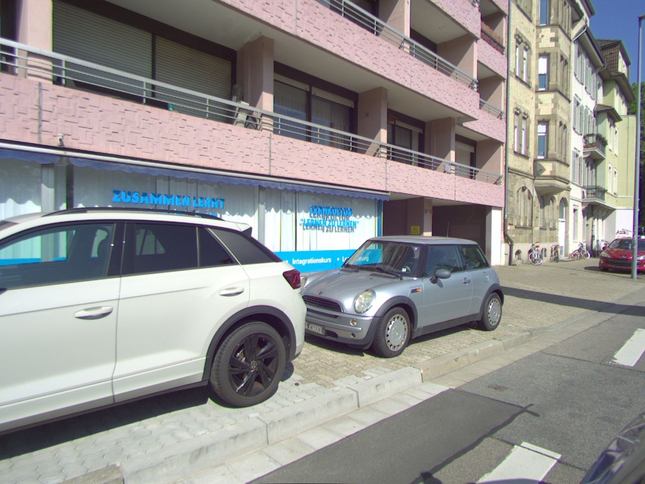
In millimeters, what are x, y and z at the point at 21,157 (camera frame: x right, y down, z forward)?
(-4316, -1164, 5547)

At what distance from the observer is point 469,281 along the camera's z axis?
5864 millimetres

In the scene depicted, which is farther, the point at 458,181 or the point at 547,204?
the point at 547,204

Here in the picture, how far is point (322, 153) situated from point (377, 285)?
5919mm

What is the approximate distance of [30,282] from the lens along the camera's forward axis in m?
2.32

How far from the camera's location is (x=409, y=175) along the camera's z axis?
12.8m

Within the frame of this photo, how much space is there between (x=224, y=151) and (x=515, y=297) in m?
7.53

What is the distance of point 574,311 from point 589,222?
26406mm

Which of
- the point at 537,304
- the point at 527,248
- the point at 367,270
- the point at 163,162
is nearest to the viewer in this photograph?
the point at 367,270

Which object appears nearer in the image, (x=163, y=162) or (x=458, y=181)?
(x=163, y=162)

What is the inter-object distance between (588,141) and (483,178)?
1580cm

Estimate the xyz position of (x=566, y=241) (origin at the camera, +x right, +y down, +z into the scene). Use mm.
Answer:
(15593, -48, 26245)

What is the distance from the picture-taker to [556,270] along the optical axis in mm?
16732

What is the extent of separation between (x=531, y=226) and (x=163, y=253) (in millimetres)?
21262

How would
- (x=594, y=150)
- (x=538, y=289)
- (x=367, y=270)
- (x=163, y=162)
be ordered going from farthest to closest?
(x=594, y=150), (x=538, y=289), (x=163, y=162), (x=367, y=270)

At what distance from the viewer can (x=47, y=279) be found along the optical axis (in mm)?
2408

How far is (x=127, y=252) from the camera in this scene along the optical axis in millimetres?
2668

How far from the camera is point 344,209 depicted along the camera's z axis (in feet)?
36.3

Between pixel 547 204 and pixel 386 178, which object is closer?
pixel 386 178

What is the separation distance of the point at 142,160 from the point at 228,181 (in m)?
2.11

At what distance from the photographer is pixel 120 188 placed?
277 inches

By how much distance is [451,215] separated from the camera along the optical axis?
1975cm

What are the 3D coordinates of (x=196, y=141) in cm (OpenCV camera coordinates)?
(-245, -187, 765)
